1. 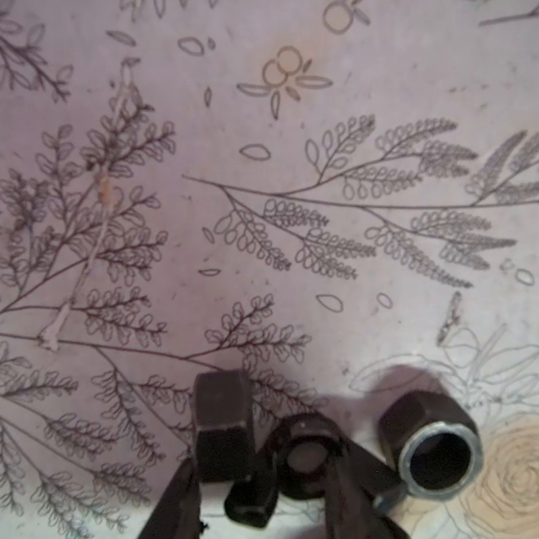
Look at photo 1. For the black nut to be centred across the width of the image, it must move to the left.
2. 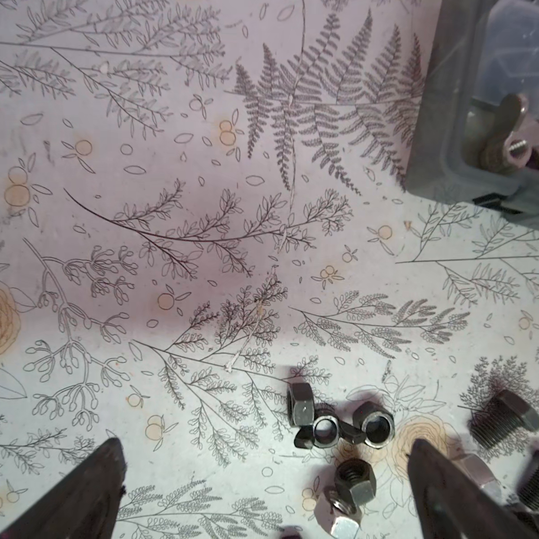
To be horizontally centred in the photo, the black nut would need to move left.
